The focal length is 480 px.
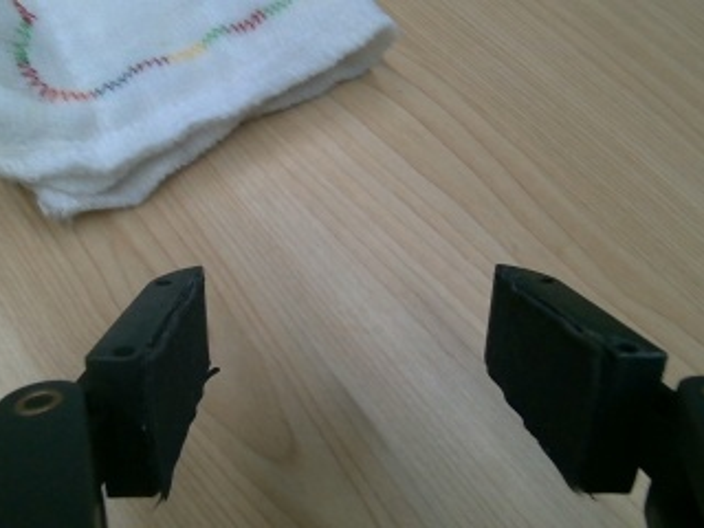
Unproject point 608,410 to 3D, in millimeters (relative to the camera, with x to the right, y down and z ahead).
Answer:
(36, 21, 71)

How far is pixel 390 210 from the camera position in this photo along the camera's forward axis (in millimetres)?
166

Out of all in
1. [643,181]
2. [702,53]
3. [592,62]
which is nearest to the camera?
[643,181]

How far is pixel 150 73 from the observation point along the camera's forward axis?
14.3 cm

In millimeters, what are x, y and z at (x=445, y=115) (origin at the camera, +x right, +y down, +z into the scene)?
(36, -59, 193)

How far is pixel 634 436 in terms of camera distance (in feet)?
0.237

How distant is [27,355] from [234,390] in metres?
0.055

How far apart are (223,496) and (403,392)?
0.184 feet

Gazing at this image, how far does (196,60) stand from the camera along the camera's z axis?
0.148 meters

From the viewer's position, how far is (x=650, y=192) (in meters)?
0.201

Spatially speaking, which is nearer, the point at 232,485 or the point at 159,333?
the point at 159,333

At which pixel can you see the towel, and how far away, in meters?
(128, 75), 0.141 meters

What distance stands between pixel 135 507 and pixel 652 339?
166 mm

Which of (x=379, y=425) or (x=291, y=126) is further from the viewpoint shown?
(x=291, y=126)

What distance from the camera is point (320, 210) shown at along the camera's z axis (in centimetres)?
15.9

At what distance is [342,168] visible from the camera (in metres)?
0.168

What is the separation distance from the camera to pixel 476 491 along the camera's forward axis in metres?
0.133

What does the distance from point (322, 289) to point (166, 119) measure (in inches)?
2.77
